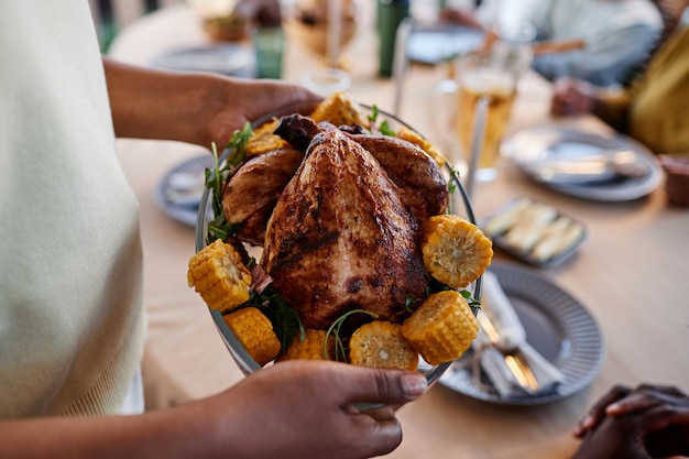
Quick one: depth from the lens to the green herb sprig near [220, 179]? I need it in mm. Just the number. 825
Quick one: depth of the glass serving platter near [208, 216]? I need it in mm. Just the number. 819
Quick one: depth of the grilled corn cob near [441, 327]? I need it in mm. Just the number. 713
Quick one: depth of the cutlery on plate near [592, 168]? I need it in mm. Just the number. 1364
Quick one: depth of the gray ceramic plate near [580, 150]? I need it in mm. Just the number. 1426
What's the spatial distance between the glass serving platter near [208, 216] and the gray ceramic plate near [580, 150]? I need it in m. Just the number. 0.803
